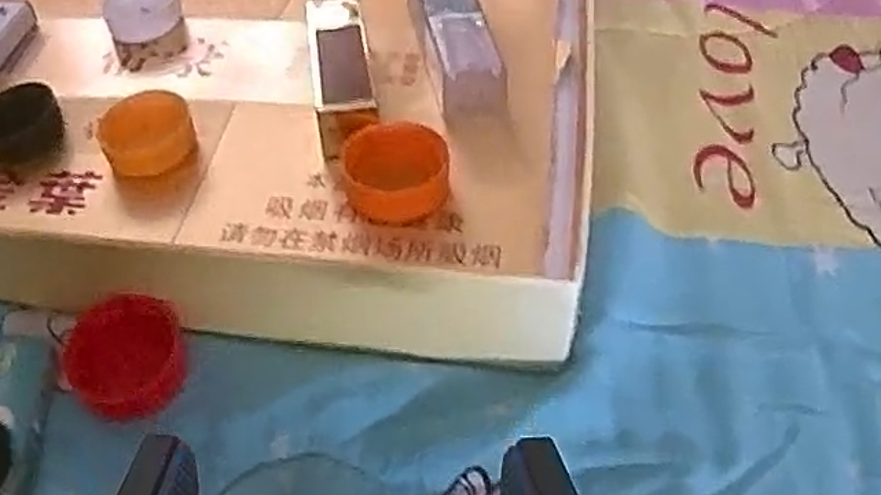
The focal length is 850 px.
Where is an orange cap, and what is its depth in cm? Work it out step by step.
Pixel: (389, 161)
Opposite edges: (341, 173), (448, 173)
Apparent span = 448 − 341 = 107 px
True span ≈ 3.0 cm
Distance = focal length × true span / apparent span = 850 × 3.0 / 107 = 23.8 cm
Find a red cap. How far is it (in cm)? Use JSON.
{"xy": [123, 360], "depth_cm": 20.1}
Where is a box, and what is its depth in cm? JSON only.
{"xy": [436, 297], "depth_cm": 18.2}
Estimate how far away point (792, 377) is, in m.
0.185
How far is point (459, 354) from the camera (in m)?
0.195
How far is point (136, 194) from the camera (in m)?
0.251
